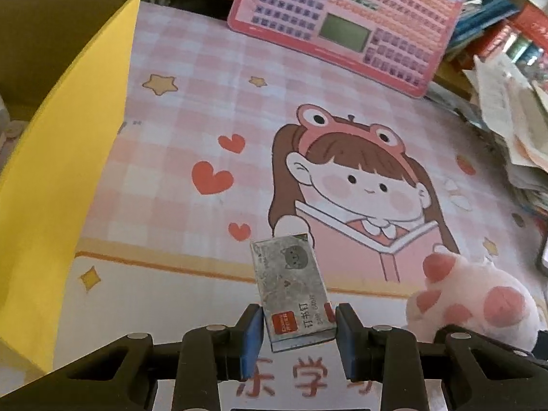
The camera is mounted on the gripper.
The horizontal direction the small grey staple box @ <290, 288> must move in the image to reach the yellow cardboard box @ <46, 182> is left.
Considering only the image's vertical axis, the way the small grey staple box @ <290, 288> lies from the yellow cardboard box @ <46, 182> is down.
